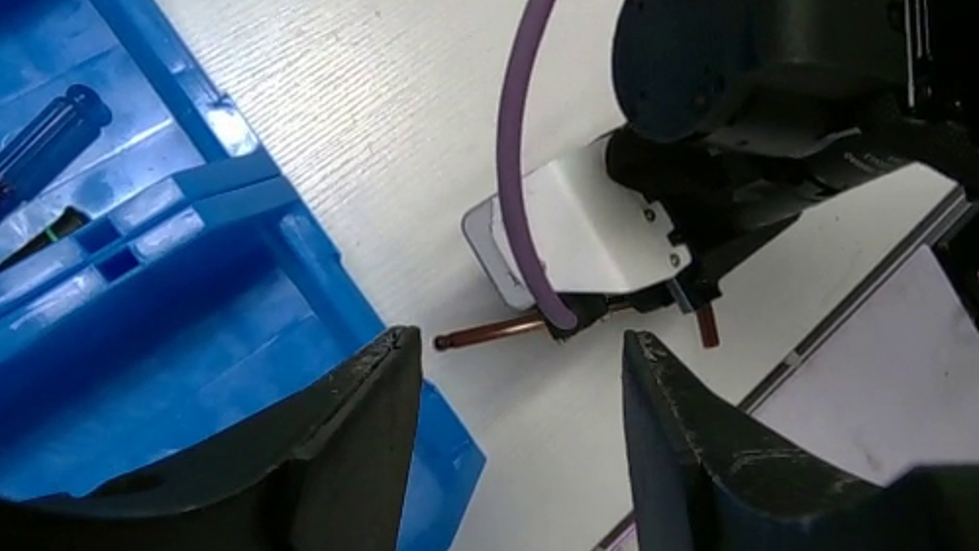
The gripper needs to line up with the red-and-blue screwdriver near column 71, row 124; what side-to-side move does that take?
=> 206 mm to the left, roughly.
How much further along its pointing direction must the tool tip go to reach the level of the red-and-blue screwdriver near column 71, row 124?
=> About 177 mm along the axis.
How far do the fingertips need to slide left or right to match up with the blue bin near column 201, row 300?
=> 154 mm to the left to line up with the blue bin near column 201, row 300.
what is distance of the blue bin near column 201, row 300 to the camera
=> It's 353 mm away.
